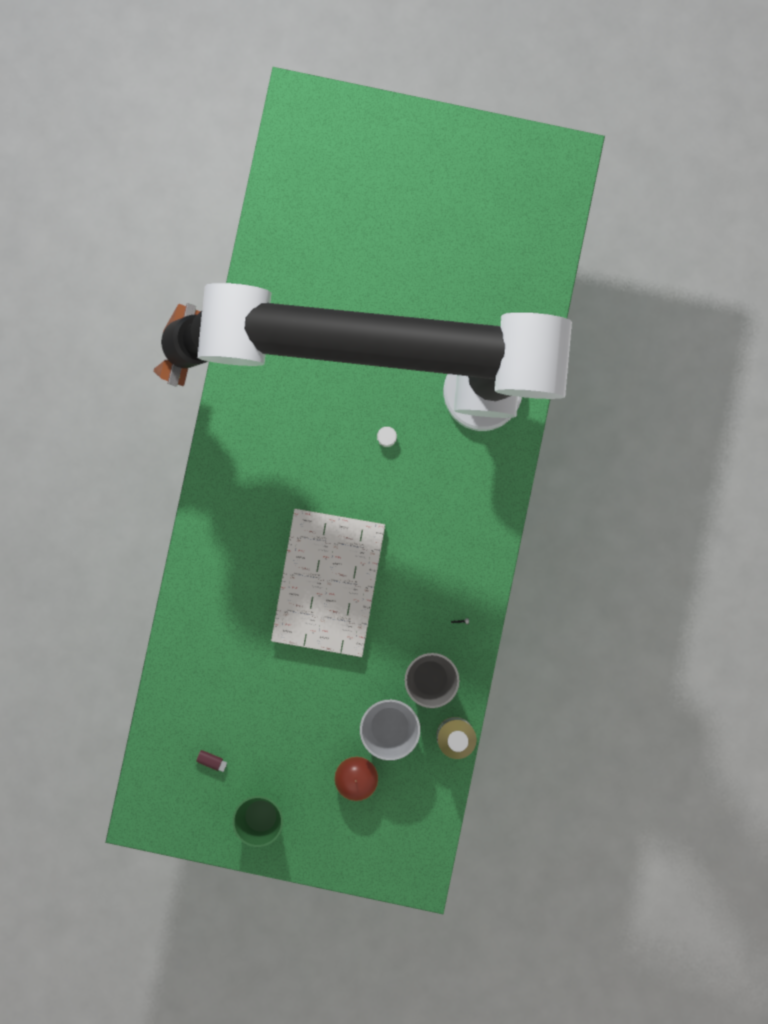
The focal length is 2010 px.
which is deeper the point at column 610, row 540 or the cup at column 432, row 680
Answer in a sentence.

The point at column 610, row 540 is deeper.

How far from the book at column 328, row 582 is the plug at column 211, row 761? I need it in meters. Tell me briefly.

Around 0.33 meters, point to point.

I want to know how far the cup at column 432, row 680 is from the point at column 442, row 739. I need it in meters. Tell me briefly.

0.13 meters

I want to know how far the book at column 328, row 582 is from the camera. I need it in meters. Tell me briefly.

3.13 meters, roughly.

Could you work out the distance between the point at column 430, row 678 and the point at column 464, row 386? I need it in meters. Tell me briefly.

About 0.48 meters, straight-line.

